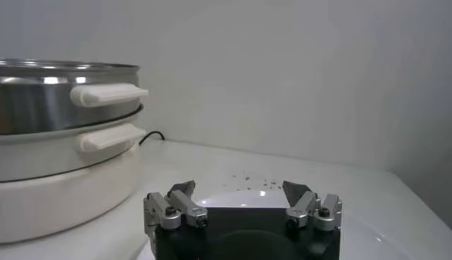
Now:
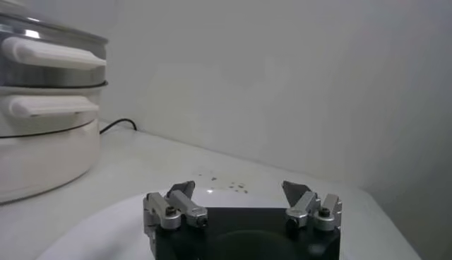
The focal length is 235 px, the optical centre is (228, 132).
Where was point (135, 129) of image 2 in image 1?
[164, 139]
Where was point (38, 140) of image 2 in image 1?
[101, 167]
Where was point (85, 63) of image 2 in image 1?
[134, 97]
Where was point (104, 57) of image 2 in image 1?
[139, 83]
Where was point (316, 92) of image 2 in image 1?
[332, 84]
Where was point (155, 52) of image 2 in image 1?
[173, 65]
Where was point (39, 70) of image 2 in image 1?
[96, 109]
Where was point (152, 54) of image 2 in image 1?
[171, 67]
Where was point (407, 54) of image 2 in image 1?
[421, 36]
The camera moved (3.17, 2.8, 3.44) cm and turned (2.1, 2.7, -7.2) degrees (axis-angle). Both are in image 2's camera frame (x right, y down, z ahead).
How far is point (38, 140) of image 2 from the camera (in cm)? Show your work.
In image 1: (101, 167)
Lens distortion: small
Without the rotation = (101, 167) rotated by (-2.1, -2.7, 7.2) degrees = (82, 159)
Shift in x = 82 − 38 = 44 px
Pixels from centre = 82 − 228 = -146 px
Depth = (focal length × move right − pixels from centre × move ahead) / shift = (235 × 3.17 − (-146) × 3.44) / 44 = (744.95 − (-502.24)) / 44 = 1247.19 / 44 = 28.3 cm
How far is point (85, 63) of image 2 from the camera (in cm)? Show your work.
In image 1: (134, 97)
Lens distortion: small
Without the rotation = (134, 97) rotated by (-2.1, -2.7, 7.2) degrees = (126, 93)
Shift in x = 126 − 85 = 41 px
Pixels from centre = 126 − 228 = -102 px
Depth = (focal length × move right − pixels from centre × move ahead) / shift = (235 × 3.17 − (-102) × 3.44) / 41 = (744.95 − (-350.88)) / 41 = 1095.83 / 41 = 26.7 cm
